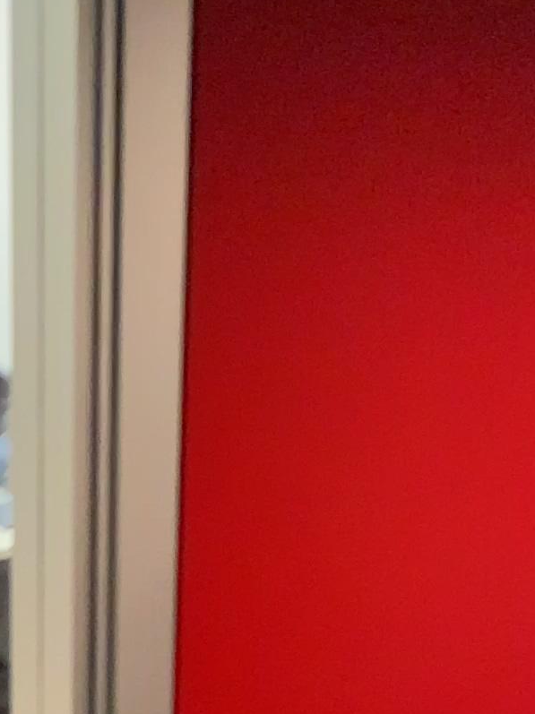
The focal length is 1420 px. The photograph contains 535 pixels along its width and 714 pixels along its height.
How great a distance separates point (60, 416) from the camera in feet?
2.99

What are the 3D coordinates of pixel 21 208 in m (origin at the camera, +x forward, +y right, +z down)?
(0.93, -0.16, -0.10)

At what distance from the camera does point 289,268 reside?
979 mm

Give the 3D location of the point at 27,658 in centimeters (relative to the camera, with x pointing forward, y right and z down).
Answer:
(93, -16, 20)

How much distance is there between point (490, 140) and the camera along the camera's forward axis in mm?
1085

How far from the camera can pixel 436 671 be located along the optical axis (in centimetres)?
113

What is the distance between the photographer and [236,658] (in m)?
1.00

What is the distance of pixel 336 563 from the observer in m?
1.05

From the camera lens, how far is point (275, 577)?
1007mm

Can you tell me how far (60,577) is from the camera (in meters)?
0.92

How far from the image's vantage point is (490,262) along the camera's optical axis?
3.61 feet

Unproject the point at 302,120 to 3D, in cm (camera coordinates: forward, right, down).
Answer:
(97, 2, -16)

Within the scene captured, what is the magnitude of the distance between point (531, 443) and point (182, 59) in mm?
441
